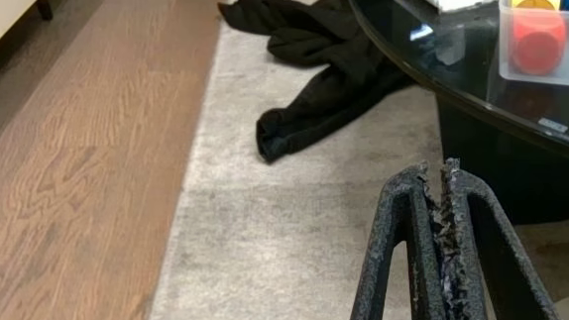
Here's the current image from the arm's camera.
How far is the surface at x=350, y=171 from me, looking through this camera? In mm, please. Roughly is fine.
Approx. 1174 millimeters.
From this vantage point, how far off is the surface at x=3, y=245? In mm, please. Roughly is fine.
Approx. 1107 millimeters.
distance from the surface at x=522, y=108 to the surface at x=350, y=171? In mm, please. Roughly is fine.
Approx. 620 millimeters.
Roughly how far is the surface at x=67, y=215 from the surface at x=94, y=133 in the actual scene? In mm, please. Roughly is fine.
Approx. 240 millimeters.
